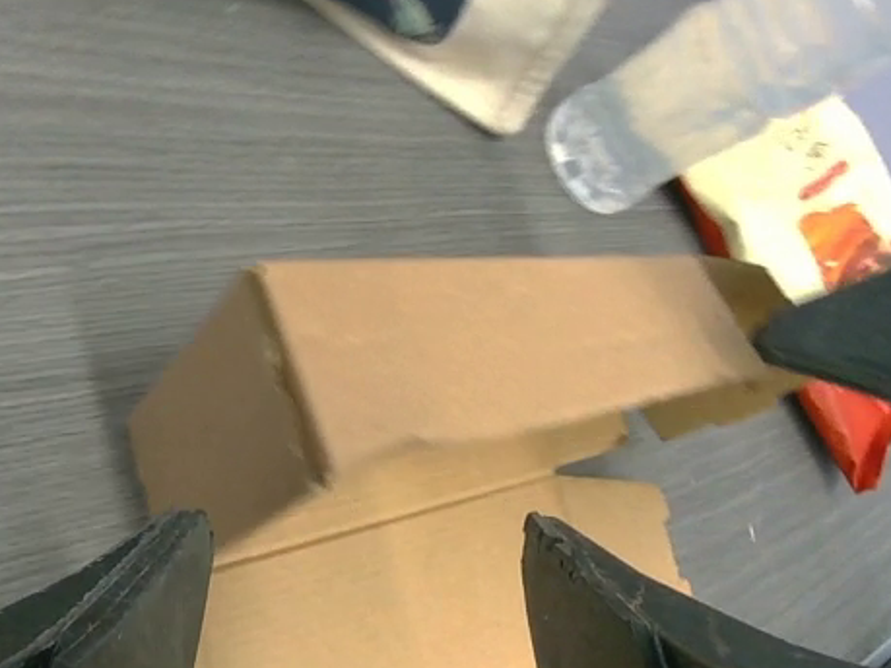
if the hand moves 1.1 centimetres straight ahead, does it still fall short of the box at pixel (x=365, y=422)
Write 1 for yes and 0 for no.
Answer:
1
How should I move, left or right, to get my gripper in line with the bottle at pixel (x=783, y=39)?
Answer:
Right.
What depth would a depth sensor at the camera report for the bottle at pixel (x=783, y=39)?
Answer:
29.9 centimetres.
